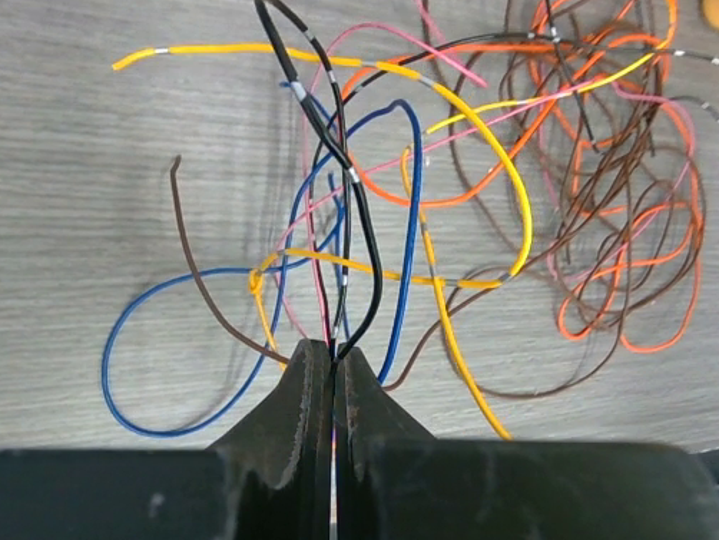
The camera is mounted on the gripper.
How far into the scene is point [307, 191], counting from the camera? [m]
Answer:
0.226
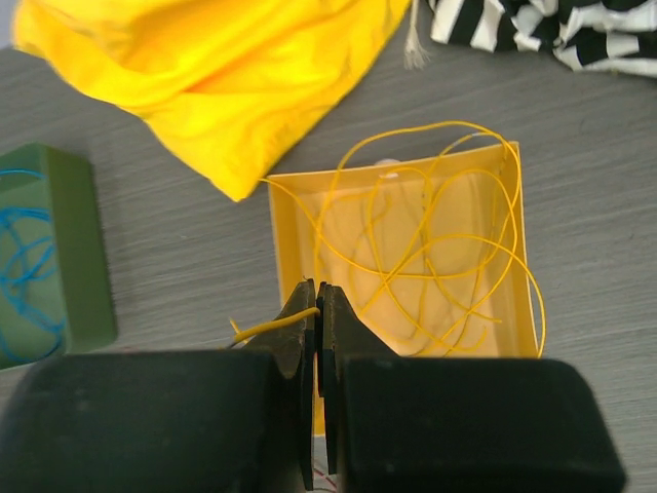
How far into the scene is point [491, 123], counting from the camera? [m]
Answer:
0.339
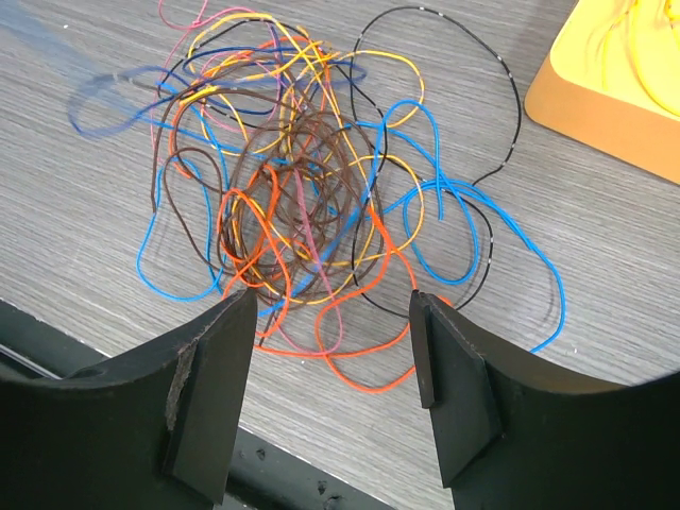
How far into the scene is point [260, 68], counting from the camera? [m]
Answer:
0.299
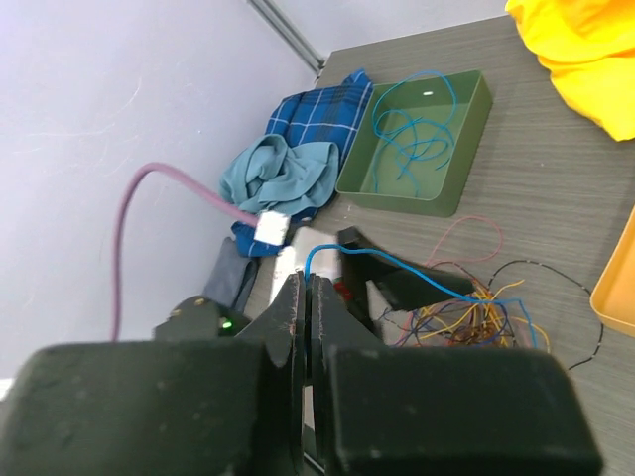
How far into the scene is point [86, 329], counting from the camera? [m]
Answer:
0.709
